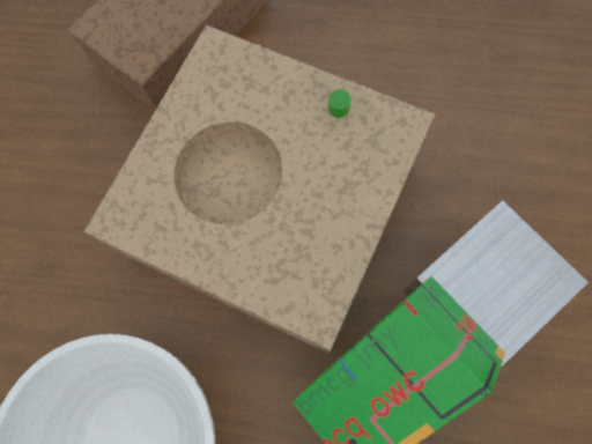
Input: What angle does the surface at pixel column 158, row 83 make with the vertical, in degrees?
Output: 0°
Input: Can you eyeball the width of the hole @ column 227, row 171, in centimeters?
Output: 5.0 cm
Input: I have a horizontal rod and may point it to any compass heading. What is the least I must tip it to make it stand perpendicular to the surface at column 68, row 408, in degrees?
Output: 41°
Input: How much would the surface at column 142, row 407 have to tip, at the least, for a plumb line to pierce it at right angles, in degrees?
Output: 0°
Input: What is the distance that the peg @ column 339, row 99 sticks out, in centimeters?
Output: 0.8 cm
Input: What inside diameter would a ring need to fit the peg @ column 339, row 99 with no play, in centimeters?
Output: 1.0 cm
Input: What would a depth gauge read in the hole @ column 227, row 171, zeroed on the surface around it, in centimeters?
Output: 1.3 cm
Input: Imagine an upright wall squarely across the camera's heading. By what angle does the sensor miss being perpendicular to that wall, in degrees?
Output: 16°
